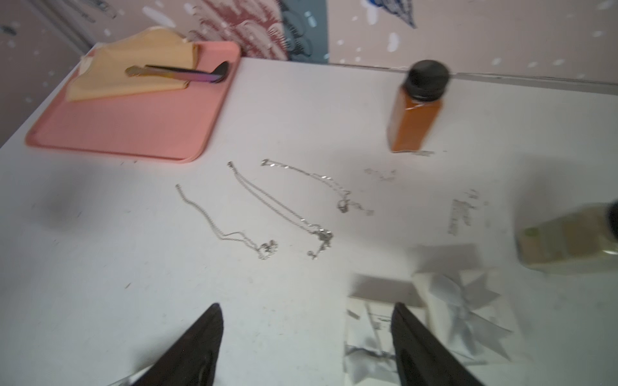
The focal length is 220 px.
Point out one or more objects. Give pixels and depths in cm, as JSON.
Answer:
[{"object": "square-sided amber jar", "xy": [415, 123], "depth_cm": 25.4}]

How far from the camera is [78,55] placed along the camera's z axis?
0.558m

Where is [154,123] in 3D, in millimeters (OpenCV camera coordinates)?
(-278, -113, 394)

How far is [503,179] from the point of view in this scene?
277mm

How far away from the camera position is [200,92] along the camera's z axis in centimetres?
40.8

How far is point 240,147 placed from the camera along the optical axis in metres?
0.351

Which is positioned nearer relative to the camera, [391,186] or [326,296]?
[326,296]

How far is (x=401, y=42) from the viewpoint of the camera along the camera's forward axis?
0.366 metres

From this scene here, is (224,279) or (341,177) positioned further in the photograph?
(341,177)

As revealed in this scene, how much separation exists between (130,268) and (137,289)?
0.032 meters

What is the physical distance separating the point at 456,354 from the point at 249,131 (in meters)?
0.362

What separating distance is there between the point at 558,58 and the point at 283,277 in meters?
0.495

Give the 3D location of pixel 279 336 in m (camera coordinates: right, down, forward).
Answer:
(-0.031, 0.151, 0.241)

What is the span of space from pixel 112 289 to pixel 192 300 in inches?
4.64

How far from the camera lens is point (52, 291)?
0.977 ft

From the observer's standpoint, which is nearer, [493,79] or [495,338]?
[495,338]

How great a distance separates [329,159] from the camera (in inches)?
12.66

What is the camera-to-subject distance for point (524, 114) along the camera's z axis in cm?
30.8
